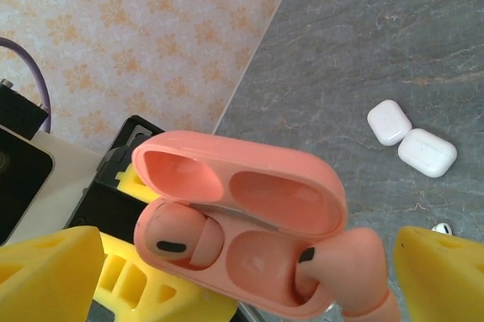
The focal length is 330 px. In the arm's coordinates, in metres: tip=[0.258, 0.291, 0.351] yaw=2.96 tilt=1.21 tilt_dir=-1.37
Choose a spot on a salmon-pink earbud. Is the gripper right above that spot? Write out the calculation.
Salmon-pink earbud: at (180, 234)
Spot straight below the gripper: (247, 241)
Error right in the picture ≈ -0.004 m
Error up in the picture ≈ -0.002 m
Picture right, in the arm's axes = (cos(yaw), sin(yaw)) = (cos(2.96), sin(2.96)) = (-0.984, 0.181)
Picture up, in the arm's axes = (-sin(yaw), cos(yaw)) = (-0.181, -0.984)
Move = error right * picture right + error up * picture up = -0.004 * (-0.984, 0.181) + (-0.002) * (-0.181, -0.984) = (0.004, 0.001) m
Goal = tip + move = (0.258, 0.291) + (0.004, 0.001) = (0.262, 0.292) m
Distance to move = sqrt(0.004^2 + 0.001^2) = 0.004 m
Lined up (within 0.02 m)? 0.004 < 0.02, so yes
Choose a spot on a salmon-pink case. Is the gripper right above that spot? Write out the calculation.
Salmon-pink case: at (275, 199)
Spot straight below the gripper: (247, 241)
Error right in the picture ≈ 0.020 m
Error up in the picture ≈ 0.004 m
Picture right, in the arm's axes = (cos(yaw), sin(yaw)) = (cos(2.96), sin(2.96)) = (-0.984, 0.181)
Picture up, in the arm's axes = (-sin(yaw), cos(yaw)) = (-0.181, -0.984)
Move = error right * picture right + error up * picture up = 0.020 * (-0.984, 0.181) + 0.004 * (-0.181, -0.984) = (-0.020, 0.000) m
Goal = tip + move = (0.258, 0.291) + (-0.020, 0.000) = (0.238, 0.291) m
Distance to move = sqrt((-0.020)^2 + 0.000^2) = 0.02000 m
Lined up (within 0.02 m)? 0.02000 >= 0.02, so no
